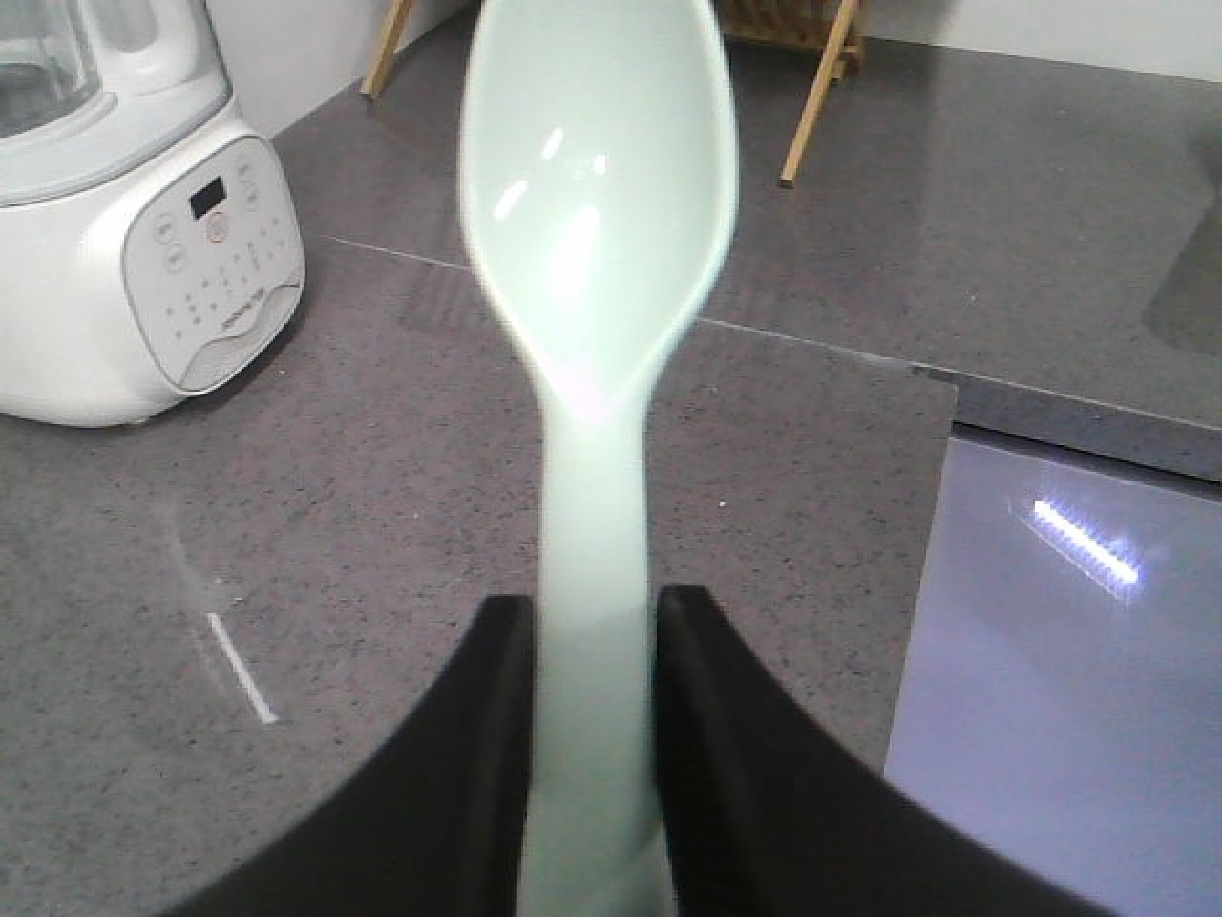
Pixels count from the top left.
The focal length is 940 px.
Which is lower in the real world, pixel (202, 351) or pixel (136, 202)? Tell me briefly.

The one that's lower is pixel (202, 351).

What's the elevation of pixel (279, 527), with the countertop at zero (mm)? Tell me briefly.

Measured up from the countertop, pixel (279, 527) is at 0 mm.

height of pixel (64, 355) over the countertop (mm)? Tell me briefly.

Pixel (64, 355) is 75 mm above the countertop.

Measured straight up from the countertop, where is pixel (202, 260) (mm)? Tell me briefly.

Relative to the countertop, the height of pixel (202, 260) is 101 mm.

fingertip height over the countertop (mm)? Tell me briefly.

To bring its tips level with the countertop, the hand must descend 288 mm.

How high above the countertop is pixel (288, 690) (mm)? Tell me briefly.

Pixel (288, 690) is 0 mm above the countertop.

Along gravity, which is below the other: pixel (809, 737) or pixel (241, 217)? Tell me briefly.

The one that's lower is pixel (241, 217).

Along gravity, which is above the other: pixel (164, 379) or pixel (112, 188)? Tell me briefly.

Of pixel (164, 379) and pixel (112, 188), pixel (112, 188) is higher.

